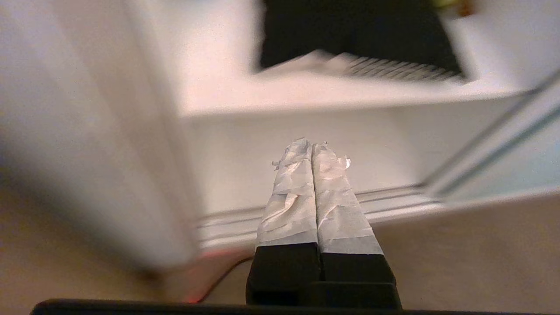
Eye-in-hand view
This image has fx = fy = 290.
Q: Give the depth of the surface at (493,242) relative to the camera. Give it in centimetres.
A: Estimated at 99.6 centimetres.
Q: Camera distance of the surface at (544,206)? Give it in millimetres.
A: Around 1119 millimetres.
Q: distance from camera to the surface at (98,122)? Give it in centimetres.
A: I'd estimate 28.7 centimetres.
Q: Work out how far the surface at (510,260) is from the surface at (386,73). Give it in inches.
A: Straight line: 34.3 inches.
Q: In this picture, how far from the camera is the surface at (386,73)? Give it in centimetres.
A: 55.8 centimetres or so.
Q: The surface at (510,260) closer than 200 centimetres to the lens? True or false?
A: True
